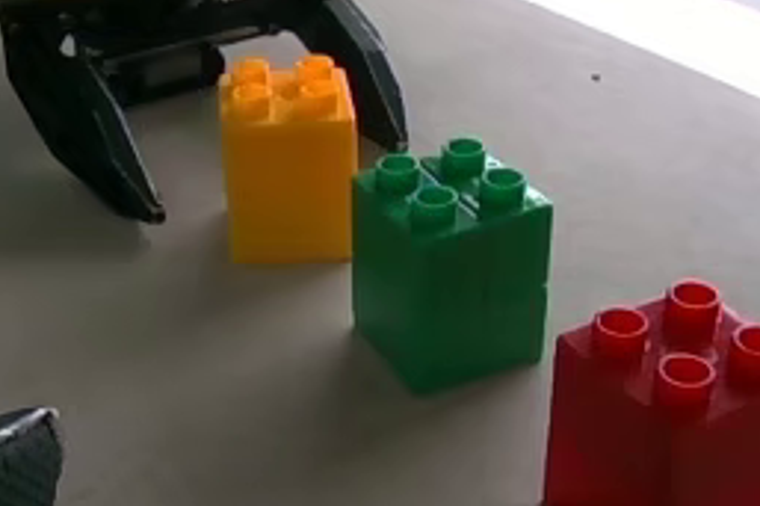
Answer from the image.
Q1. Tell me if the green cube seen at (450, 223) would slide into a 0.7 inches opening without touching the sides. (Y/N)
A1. N

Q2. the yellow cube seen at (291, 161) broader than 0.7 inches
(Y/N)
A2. Y

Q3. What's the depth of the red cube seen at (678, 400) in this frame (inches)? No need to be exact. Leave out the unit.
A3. 7

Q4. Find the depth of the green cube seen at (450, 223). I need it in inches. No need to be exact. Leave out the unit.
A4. 9

